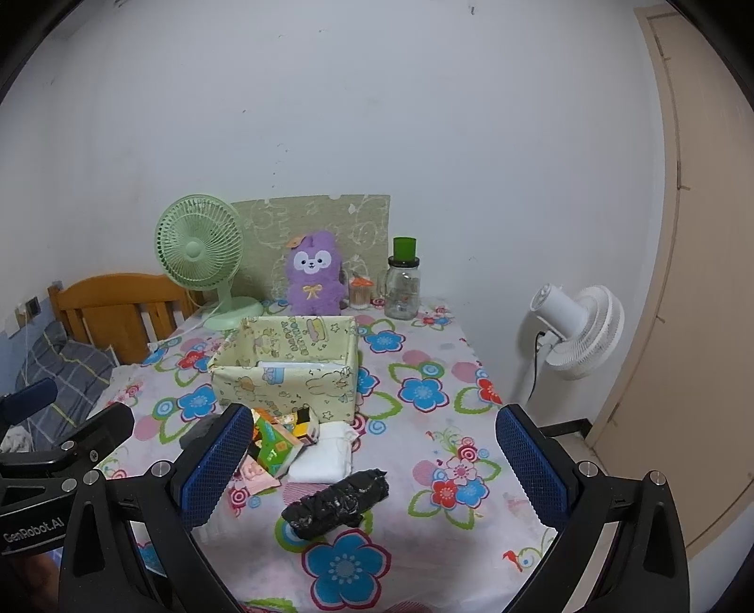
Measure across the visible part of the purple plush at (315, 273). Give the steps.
Actual span: about 12.8 cm
Edges: (287, 275), (339, 272)
Span in pixels = sqrt((339 - 287)^2 + (275 - 272)^2) = 52 px
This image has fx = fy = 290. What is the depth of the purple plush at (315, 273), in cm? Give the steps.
Distance = focal length * actual span / span in pixels = 290 * 12.8 / 52 = 71.4 cm
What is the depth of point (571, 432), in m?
1.170
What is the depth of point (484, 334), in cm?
87.6
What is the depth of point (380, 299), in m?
0.799
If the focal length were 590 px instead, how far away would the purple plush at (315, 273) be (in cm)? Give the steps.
Distance = focal length * actual span / span in pixels = 590 * 12.8 / 52 = 145.2 cm
